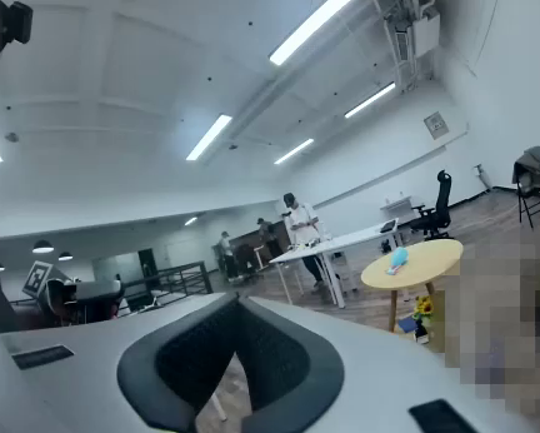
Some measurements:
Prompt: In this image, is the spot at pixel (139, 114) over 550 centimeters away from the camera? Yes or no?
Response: no

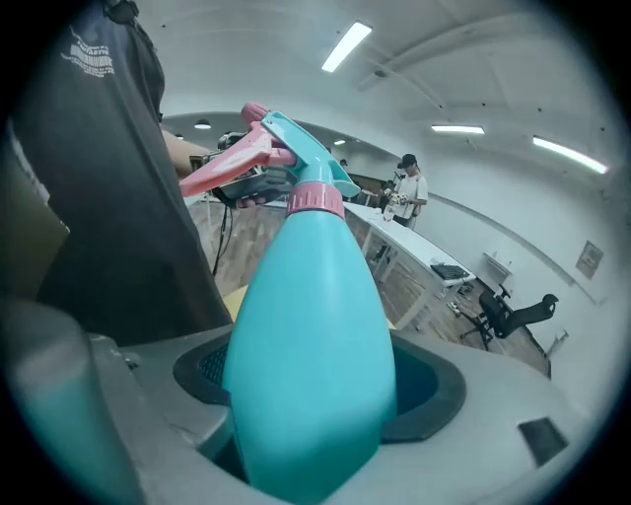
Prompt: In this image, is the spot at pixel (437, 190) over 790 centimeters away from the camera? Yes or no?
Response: no

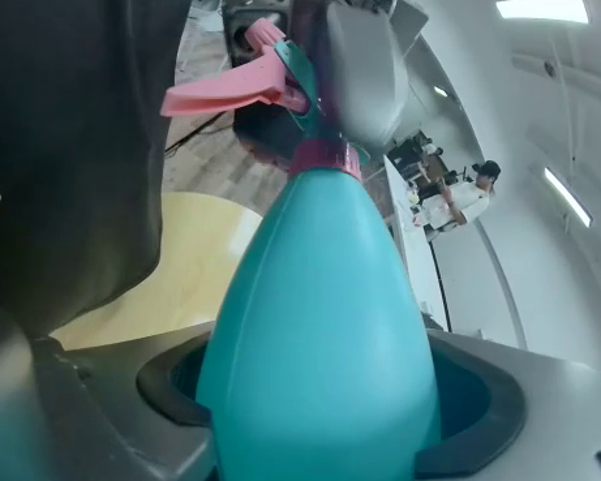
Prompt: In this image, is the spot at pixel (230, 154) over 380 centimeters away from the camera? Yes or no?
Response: no

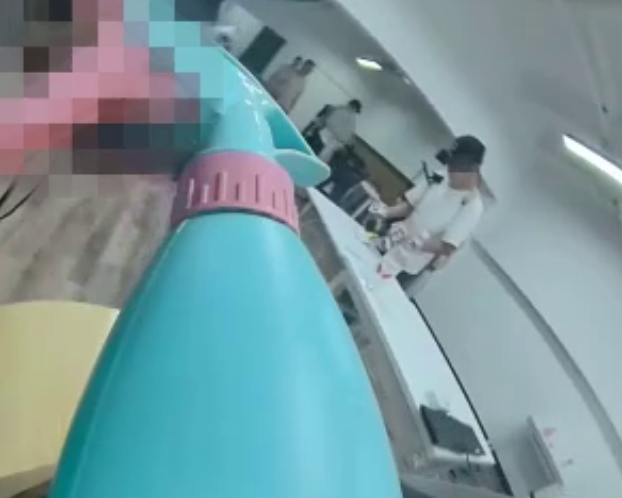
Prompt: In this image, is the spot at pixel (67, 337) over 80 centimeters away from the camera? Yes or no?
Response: no

